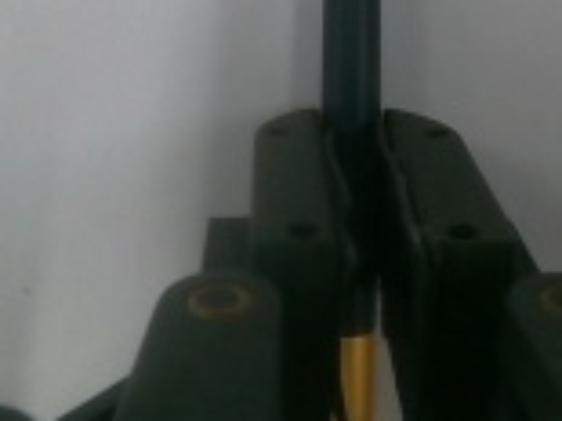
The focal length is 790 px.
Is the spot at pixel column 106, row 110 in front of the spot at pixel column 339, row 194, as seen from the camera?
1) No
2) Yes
1
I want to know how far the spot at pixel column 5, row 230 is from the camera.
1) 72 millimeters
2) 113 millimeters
2
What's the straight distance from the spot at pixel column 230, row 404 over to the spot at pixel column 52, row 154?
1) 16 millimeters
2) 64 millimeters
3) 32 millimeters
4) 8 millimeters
2
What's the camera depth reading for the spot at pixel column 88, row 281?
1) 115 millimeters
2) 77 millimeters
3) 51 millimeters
1
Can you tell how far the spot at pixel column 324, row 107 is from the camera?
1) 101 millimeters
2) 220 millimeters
1
